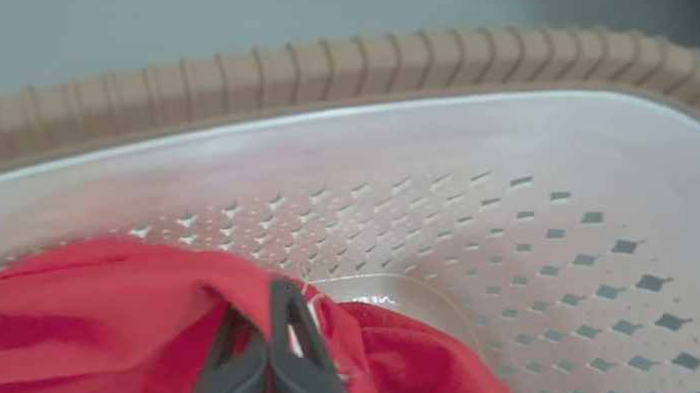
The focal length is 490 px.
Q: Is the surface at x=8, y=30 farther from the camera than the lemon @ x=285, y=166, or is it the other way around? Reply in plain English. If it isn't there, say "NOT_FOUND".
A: NOT_FOUND
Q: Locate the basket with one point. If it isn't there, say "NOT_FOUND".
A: x=538, y=138
